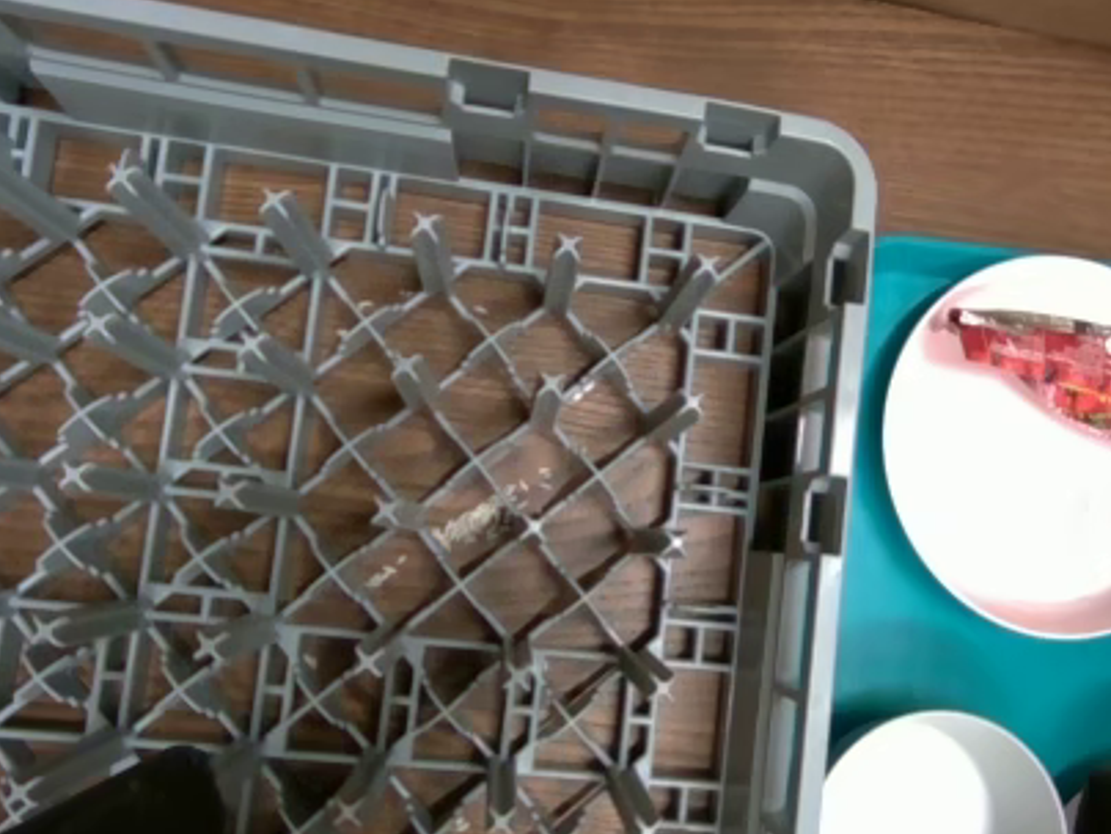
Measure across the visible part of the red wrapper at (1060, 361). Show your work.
Real span: about 4.3 cm
Opposite edges: (1053, 409), (1068, 319)
Span in pixels = sqrt((1068 - 1053)^2 + (409 - 319)^2) = 91 px
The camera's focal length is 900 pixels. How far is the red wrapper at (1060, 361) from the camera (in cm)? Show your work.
Distance = focal length * real span / span in pixels = 900 * 4.3 / 91 = 42.5 cm
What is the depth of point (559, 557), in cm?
40.0
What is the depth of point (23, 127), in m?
0.373
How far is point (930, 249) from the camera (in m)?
0.436
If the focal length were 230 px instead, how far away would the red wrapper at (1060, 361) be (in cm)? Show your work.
Distance = focal length * real span / span in pixels = 230 * 4.3 / 91 = 10.9 cm
